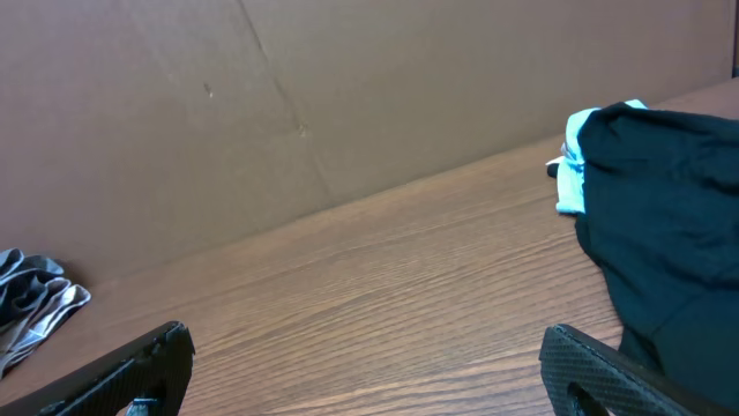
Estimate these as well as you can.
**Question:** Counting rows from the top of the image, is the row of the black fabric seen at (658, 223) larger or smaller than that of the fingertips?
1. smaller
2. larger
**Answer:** 1

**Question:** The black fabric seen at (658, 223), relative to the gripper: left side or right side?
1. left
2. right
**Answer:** 2

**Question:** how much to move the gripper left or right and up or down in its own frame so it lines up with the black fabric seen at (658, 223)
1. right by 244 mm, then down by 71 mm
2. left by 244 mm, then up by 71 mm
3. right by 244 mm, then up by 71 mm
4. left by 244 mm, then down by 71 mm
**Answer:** 1

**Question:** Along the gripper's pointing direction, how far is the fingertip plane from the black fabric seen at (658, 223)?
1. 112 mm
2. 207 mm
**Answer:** 2

